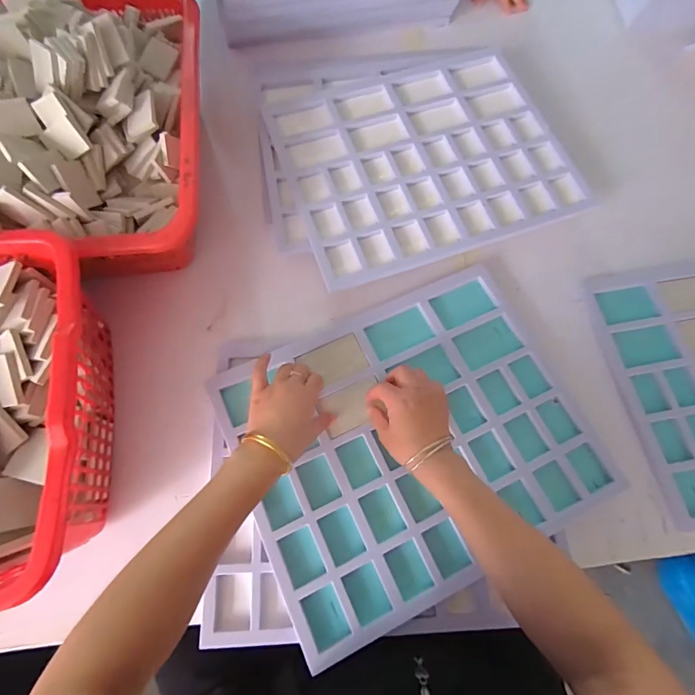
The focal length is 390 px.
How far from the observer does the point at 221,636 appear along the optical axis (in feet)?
1.407

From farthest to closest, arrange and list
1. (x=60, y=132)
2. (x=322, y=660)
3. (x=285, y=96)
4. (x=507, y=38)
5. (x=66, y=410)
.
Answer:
1. (x=507, y=38)
2. (x=285, y=96)
3. (x=60, y=132)
4. (x=322, y=660)
5. (x=66, y=410)

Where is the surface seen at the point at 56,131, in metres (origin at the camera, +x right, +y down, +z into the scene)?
(-0.337, -0.250, 0.457)

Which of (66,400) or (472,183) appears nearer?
(66,400)

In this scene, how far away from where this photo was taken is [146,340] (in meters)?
0.546

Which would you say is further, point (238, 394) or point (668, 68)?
point (668, 68)

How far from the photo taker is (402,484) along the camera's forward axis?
477 mm

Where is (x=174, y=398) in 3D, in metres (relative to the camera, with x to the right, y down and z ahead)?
(-0.239, 0.071, 0.544)

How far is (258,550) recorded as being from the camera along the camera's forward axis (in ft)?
1.497

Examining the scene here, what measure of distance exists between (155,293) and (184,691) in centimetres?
50.9

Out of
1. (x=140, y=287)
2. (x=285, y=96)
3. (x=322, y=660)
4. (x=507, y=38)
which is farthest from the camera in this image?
(x=507, y=38)

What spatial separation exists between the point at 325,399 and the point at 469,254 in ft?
1.041

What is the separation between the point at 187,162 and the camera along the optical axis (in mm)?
478

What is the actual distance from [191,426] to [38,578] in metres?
0.244

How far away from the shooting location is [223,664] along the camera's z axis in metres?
0.471

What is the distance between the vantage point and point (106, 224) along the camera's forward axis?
0.484 m

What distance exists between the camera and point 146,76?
52.6 centimetres

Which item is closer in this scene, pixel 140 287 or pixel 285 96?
pixel 140 287

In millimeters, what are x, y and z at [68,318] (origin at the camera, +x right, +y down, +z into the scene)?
(-269, -28, 380)

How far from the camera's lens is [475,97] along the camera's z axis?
2.115 ft

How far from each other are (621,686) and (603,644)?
0.080 feet

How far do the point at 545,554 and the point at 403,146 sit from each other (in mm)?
571

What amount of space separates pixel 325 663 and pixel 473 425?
1.023 ft
